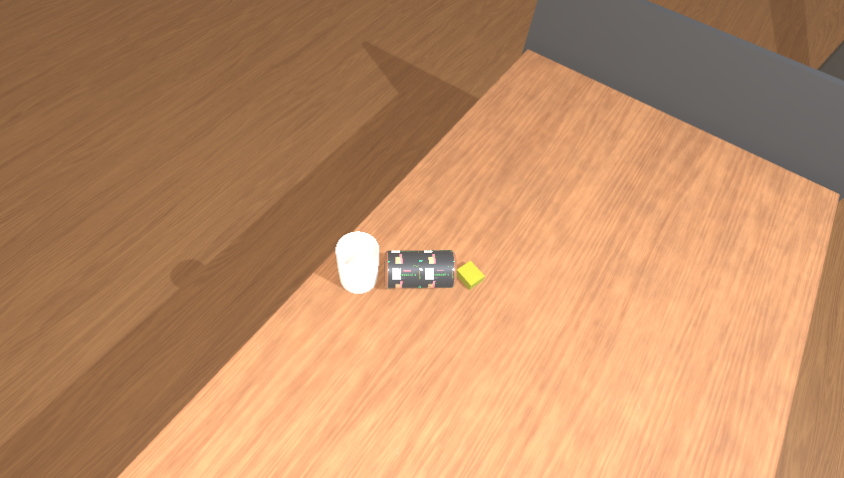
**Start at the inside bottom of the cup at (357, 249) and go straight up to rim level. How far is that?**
3 inches.

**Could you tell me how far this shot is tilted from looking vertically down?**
34 deg.

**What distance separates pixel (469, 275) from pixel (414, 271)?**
4 inches.

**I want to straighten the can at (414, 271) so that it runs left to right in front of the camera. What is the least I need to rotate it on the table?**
3 deg.

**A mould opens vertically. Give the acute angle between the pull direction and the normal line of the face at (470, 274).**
1 deg.

